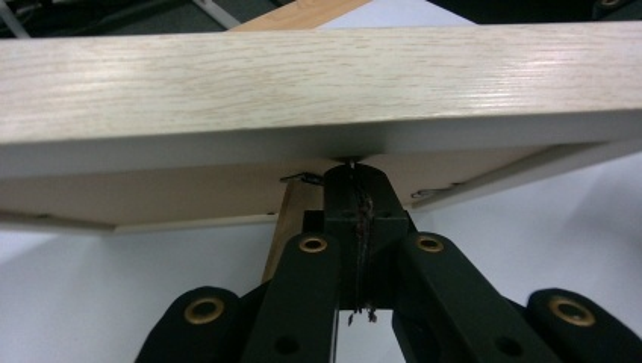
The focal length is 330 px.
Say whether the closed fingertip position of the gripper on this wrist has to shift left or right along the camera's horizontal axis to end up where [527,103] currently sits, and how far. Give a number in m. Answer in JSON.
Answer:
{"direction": "right", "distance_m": 0.049}

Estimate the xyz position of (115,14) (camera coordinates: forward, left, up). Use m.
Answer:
(1.611, 1.015, 0.830)

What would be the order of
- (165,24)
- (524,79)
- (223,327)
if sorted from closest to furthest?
(223,327) < (524,79) < (165,24)

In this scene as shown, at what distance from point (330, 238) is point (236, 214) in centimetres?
17.3

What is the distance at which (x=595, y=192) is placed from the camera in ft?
0.900

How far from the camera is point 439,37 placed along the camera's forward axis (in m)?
0.076

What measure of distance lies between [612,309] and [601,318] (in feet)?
0.751

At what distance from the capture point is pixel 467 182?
195 millimetres

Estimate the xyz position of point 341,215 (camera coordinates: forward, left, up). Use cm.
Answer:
(8.1, -0.5, -0.8)

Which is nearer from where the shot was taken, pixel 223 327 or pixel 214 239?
pixel 223 327

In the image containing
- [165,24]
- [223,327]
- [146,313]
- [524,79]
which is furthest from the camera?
[165,24]

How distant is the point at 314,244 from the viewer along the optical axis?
0.075m

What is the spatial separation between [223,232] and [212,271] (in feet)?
0.100

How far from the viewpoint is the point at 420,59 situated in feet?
0.240

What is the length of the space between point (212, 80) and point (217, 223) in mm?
193

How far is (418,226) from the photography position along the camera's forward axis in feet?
0.825

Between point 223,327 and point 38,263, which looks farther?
point 38,263

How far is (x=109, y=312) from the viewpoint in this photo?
210 mm

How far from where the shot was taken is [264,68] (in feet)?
0.229

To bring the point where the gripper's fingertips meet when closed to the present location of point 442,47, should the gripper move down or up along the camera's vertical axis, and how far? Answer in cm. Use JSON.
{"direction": "up", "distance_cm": 2.6}

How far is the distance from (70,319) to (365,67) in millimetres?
243

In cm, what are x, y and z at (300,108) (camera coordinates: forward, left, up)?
(6.8, 0.4, 1.5)

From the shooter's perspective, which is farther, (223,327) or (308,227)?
(308,227)

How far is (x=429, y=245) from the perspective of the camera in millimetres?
75

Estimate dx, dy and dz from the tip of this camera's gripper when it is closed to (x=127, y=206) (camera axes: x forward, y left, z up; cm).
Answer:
(7.7, 11.4, -1.9)

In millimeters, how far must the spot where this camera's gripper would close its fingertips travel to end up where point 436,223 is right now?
173

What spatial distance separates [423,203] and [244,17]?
166.0 centimetres
